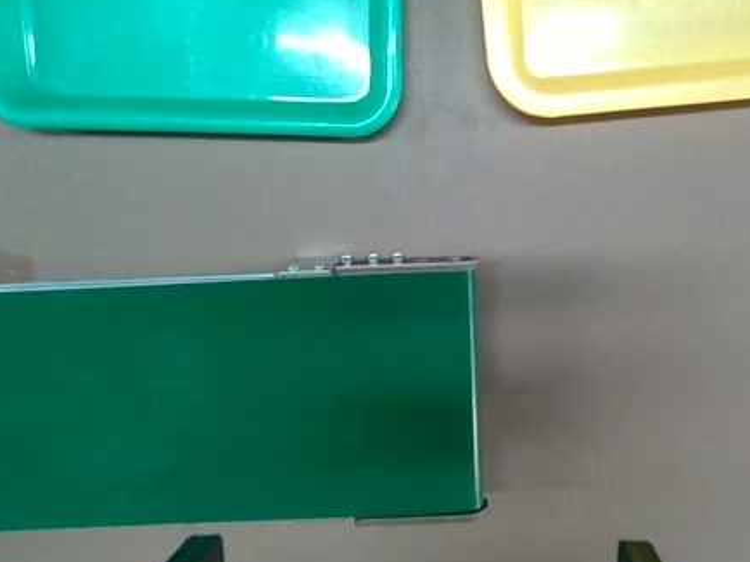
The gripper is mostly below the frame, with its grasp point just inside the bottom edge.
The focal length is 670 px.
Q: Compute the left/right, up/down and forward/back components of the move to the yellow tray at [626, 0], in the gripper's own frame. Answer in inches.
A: 4.3 inches to the right, 8.7 inches up and 10.7 inches forward
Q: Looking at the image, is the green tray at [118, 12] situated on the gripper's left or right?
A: left
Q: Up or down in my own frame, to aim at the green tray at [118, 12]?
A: up
